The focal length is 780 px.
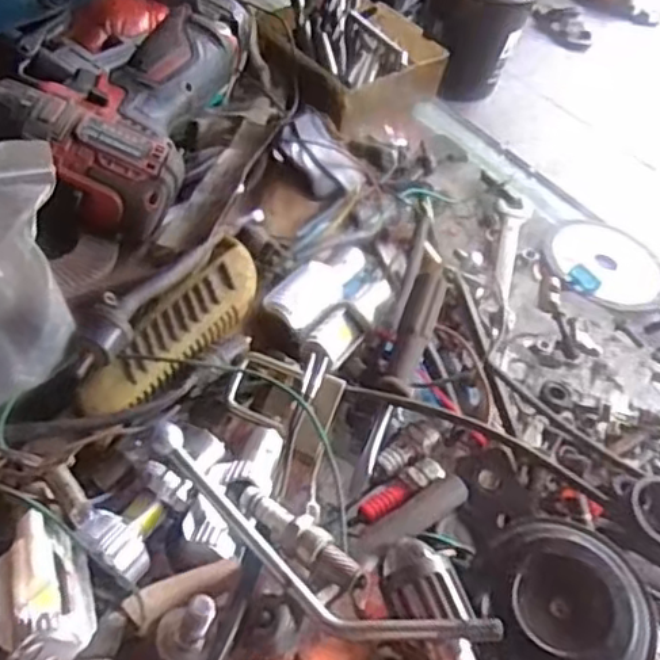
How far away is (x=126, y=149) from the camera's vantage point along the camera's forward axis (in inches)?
14.77

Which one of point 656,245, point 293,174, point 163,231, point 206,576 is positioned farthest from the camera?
point 656,245

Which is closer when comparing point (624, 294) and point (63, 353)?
point (63, 353)

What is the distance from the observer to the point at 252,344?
0.405 metres

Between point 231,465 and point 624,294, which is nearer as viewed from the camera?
point 231,465

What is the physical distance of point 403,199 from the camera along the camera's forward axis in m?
0.489

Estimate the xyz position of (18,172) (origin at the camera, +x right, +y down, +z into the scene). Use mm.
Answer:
(-137, -69, 326)

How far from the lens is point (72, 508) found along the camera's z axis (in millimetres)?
313

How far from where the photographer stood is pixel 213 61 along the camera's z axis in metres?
0.451

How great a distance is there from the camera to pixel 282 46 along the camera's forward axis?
0.546 meters

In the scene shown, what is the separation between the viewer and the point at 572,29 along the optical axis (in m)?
2.651

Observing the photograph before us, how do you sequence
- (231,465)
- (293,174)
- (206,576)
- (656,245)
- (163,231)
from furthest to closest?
(656,245)
(293,174)
(163,231)
(231,465)
(206,576)

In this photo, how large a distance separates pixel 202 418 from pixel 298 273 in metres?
0.096

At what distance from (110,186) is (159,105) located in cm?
7.5

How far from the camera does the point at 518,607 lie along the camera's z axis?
324 mm

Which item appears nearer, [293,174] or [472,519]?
[472,519]

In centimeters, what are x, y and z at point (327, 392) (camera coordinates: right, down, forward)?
(-0.2, 2.9, 38.5)

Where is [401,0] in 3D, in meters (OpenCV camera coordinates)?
(0.230, -1.046, 2.418)

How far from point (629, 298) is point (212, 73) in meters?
0.283

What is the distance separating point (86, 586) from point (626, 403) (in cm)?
29.0

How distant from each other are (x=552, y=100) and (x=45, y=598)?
242.9 cm

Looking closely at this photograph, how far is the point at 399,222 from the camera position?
1.586 feet

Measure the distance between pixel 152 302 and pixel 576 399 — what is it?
8.93 inches
